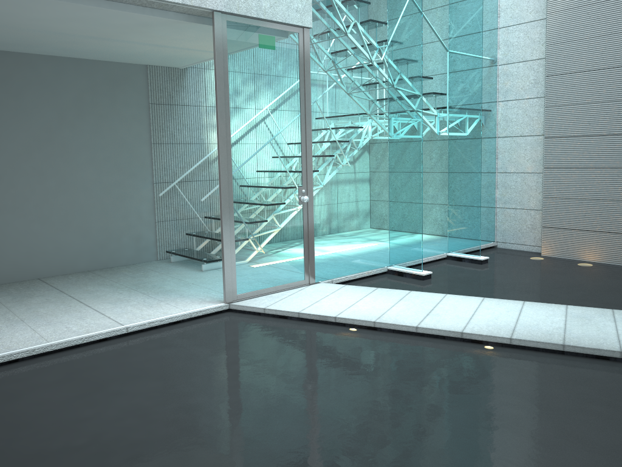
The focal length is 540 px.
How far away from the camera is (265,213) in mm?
4080

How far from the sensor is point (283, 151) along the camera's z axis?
13.6 ft

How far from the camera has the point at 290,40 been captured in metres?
4.13

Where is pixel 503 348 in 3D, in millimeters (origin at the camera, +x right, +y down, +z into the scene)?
(1091, 753, 3046)

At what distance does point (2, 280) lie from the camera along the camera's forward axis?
4701 millimetres

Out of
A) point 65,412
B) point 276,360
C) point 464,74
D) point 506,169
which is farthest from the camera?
point 506,169

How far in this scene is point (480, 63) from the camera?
17.1 feet

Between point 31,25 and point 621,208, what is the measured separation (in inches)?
206

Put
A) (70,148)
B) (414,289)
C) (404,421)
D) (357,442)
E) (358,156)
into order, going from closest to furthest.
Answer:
(357,442)
(404,421)
(414,289)
(358,156)
(70,148)

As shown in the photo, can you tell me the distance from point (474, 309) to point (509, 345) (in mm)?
552

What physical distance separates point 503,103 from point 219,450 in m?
5.23

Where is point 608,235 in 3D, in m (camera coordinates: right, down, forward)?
(2.88, 0.20, 5.20)

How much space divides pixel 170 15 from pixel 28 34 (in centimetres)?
122

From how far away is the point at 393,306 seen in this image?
3.73 metres

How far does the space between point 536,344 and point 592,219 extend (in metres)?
2.86

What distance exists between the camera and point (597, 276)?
15.4ft

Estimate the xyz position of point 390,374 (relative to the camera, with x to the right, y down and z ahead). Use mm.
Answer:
(402, 805, 2710)

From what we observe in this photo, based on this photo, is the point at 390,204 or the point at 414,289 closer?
the point at 414,289

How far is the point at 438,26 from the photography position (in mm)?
5329

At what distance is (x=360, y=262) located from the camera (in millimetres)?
4805

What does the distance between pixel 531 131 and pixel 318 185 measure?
2.84 m

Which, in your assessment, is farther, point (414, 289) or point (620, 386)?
point (414, 289)

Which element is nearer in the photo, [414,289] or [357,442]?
[357,442]
